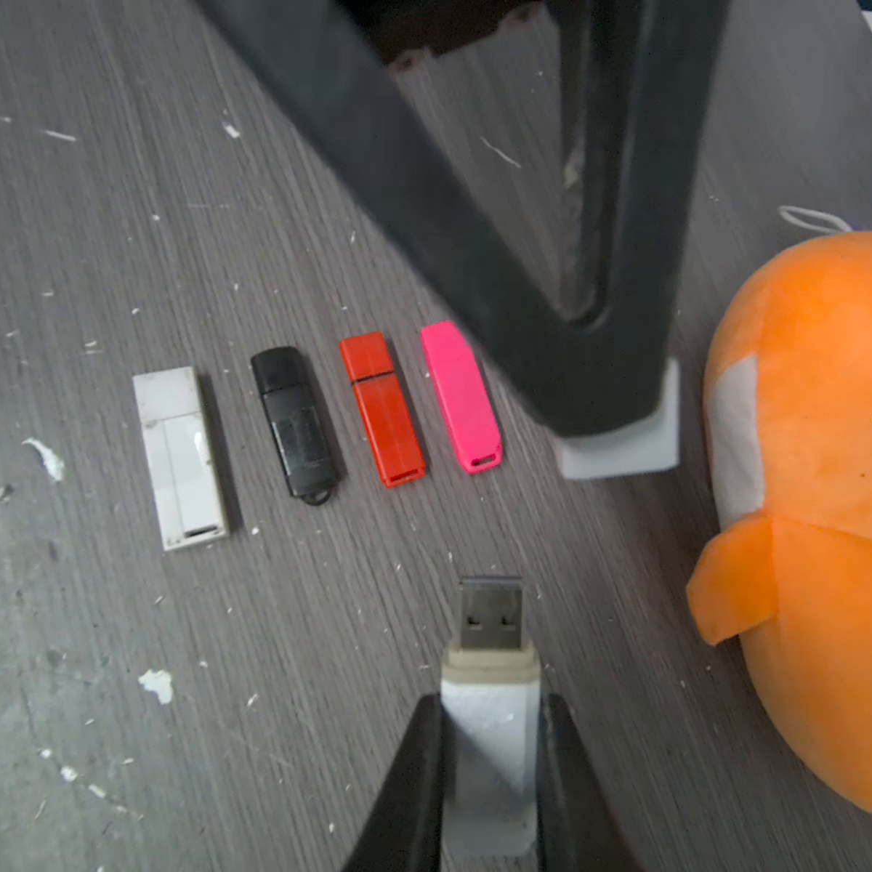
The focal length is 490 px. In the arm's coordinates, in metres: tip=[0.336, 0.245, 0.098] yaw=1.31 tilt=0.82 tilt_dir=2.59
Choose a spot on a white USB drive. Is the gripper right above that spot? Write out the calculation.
White USB drive: at (489, 671)
Where the gripper would land: (498, 719)
Gap right in the picture ≈ -0.005 m
Gap up in the picture ≈ 0.009 m
Picture right, in the arm's axes = (cos(yaw), sin(yaw)) = (cos(1.31), sin(1.31)) = (0.258, 0.966)
Picture up, in the arm's axes = (-sin(yaw), cos(yaw)) = (-0.966, 0.258)
Move = gap right × picture right + gap up × picture up = -0.005 × (0.258, 0.966) + 0.009 × (-0.966, 0.258) = (-0.010, -0.003) m
Target = tip + move = (0.336, 0.245) + (-0.010, -0.003) = (0.326, 0.242) m
Length of the move = √((-0.010)² + (-0.003)²) = 0.010 m
Lined up (within 0.02 m)? 0.010 < 0.02, so yes
